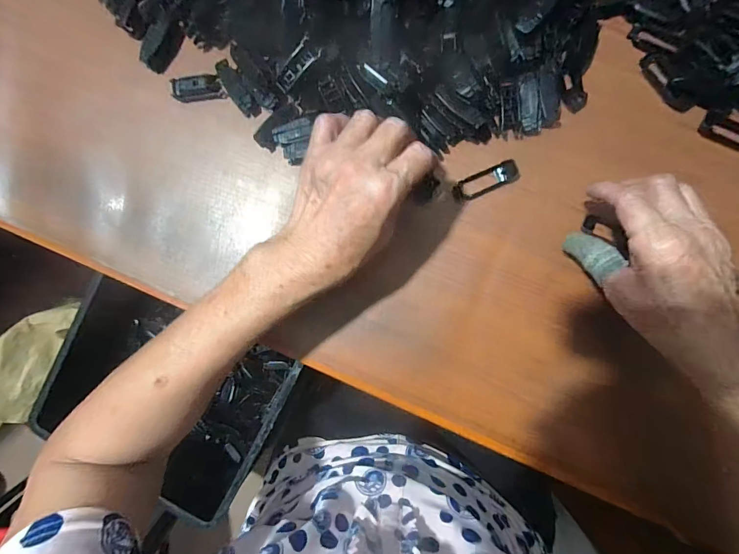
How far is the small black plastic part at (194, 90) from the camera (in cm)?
34.0
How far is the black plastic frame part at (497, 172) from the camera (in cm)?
33.0
